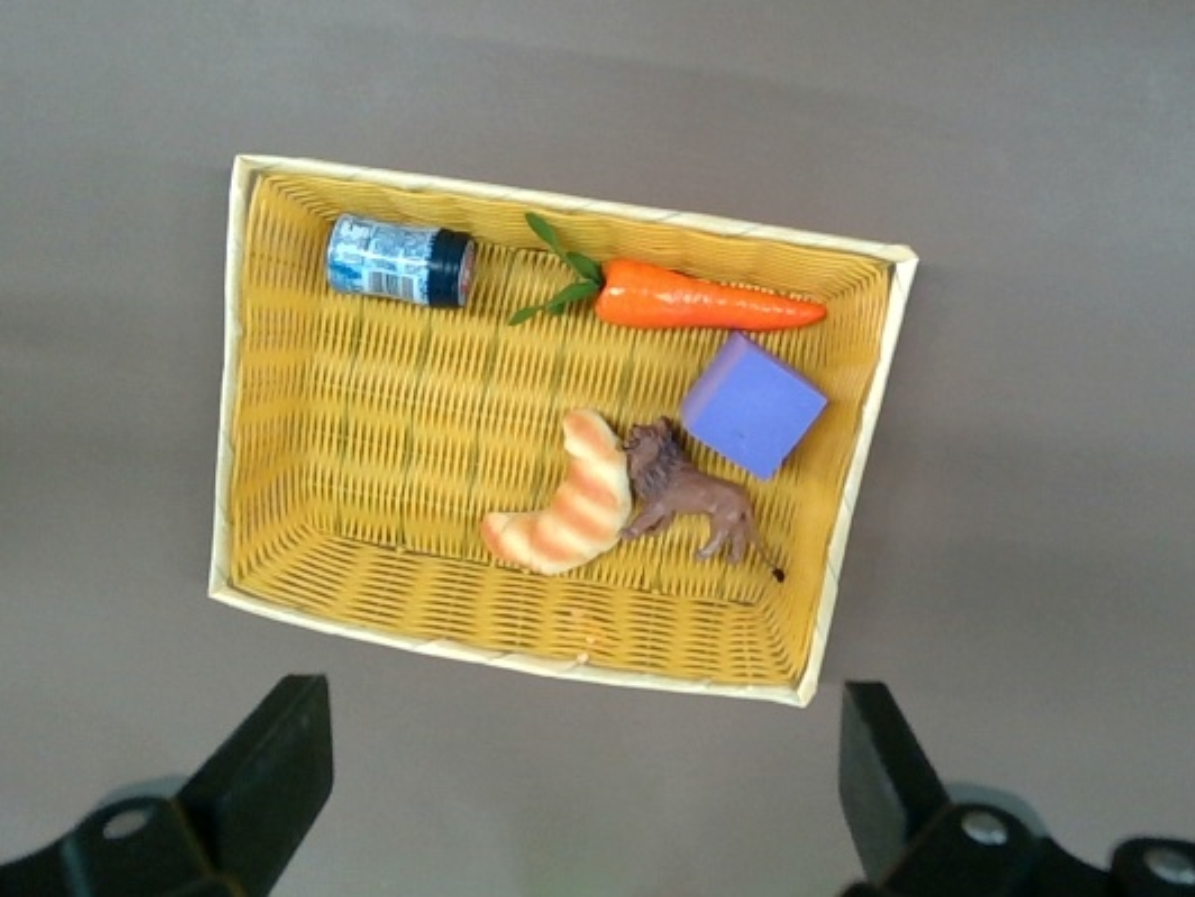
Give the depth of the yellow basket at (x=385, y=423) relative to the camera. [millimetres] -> It's 579 mm away.
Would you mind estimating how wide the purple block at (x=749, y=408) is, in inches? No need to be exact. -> Approximately 3 in.
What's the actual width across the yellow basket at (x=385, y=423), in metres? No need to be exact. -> Looks like 0.38 m.
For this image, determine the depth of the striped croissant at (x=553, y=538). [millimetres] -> Roughly 560 mm.
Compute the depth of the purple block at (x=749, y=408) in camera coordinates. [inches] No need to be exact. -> I'd estimate 20 in.
